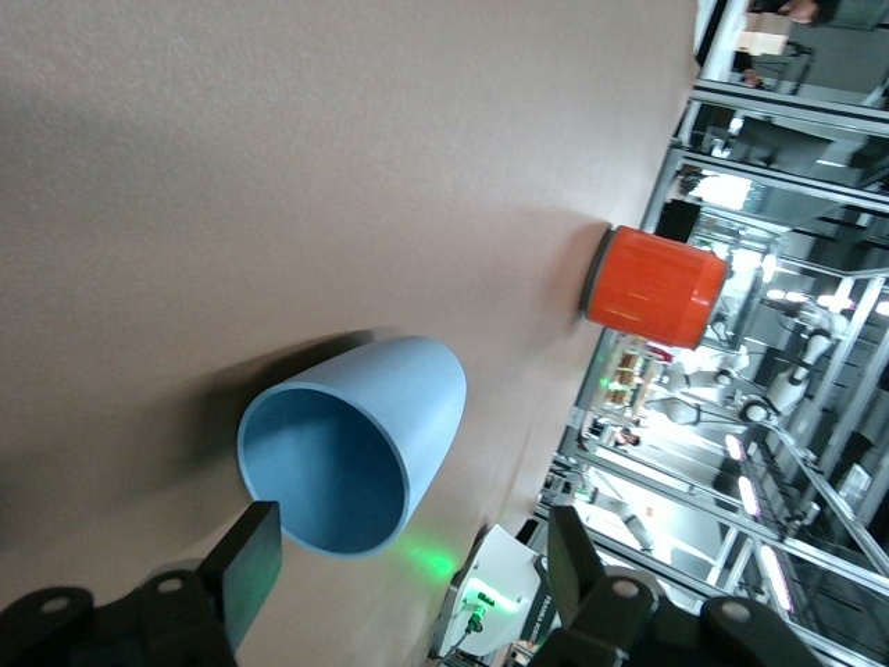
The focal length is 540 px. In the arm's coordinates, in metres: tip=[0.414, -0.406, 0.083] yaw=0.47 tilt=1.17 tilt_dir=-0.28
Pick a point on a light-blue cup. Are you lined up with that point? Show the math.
Light-blue cup: pixel (347, 441)
Spot straight below the gripper: (197, 424)
Error right in the picture ≈ 0.054 m
Error up in the picture ≈ -0.066 m
Picture right, in the arm's axes = (cos(yaw), sin(yaw)) = (cos(0.47), sin(0.47)) = (0.892, 0.453)
Picture up, in the arm's axes = (-sin(yaw), cos(yaw)) = (-0.453, 0.892)
Move = error right × picture right + error up × picture up = 0.054 × (0.892, 0.453) + (-0.066) × (-0.453, 0.892) = (0.078, -0.034) m
Target = tip + move = (0.414, -0.406) + (0.078, -0.034) = (0.492, -0.440) m
Length of the move = √(0.078² + (-0.034)²) = 0.085 m
Lined up (within 0.02 m)? 0.085 ≥ 0.02, so no
